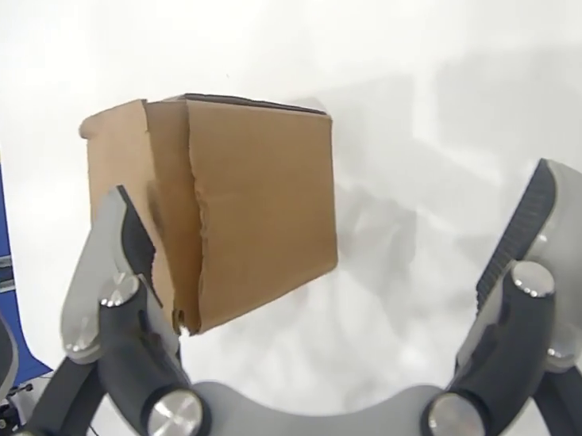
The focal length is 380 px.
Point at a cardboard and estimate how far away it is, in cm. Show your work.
Pixel: (230, 183)
Edges: (202, 95), (225, 321)
Size in pixels = sqrt((225 - 202)**2 + (321 - 95)**2) = 227 px
Real size ~ 8.0 cm
Depth = focal length * real size / size in pixels = 380 * 8.0 / 227 = 13.4 cm
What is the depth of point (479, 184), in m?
0.15
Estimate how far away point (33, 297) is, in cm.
49.0
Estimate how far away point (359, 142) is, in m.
0.18
